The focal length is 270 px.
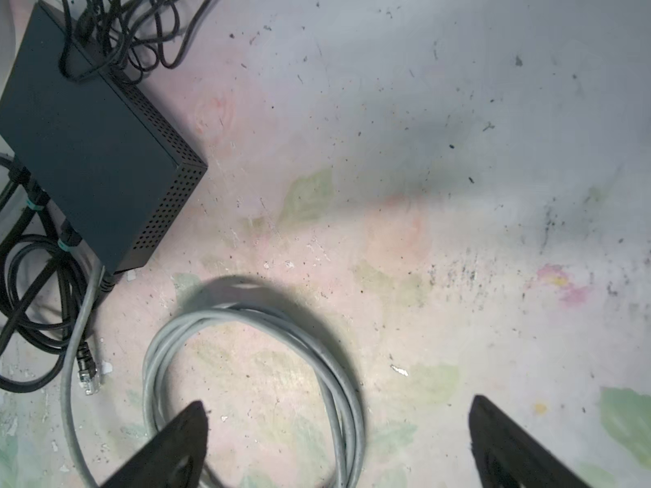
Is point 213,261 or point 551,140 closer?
point 551,140

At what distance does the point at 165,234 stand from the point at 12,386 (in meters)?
0.257

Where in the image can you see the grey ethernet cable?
(233,313)

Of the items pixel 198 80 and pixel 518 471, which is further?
pixel 198 80

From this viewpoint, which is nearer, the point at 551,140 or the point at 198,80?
the point at 551,140

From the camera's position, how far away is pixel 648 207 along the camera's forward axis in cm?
13.3

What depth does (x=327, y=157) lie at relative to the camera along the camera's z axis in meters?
0.178

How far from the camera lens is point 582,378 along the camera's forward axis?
0.146 meters

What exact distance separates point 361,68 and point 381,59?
13mm

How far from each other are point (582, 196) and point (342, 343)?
157mm

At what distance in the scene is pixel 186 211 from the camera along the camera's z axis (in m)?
0.215

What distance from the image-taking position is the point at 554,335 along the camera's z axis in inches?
5.86

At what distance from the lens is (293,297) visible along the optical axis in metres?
0.194

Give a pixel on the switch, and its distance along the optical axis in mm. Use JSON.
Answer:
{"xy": [92, 139], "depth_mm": 202}

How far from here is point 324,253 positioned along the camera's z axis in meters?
0.184

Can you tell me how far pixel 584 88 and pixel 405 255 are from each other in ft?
0.389

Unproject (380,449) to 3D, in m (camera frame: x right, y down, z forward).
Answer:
(0.038, 0.134, 0.184)

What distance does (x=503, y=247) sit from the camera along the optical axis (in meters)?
0.153

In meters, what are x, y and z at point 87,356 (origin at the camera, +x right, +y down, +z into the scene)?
(-0.217, 0.096, 0.254)

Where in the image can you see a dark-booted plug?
[108, 282]
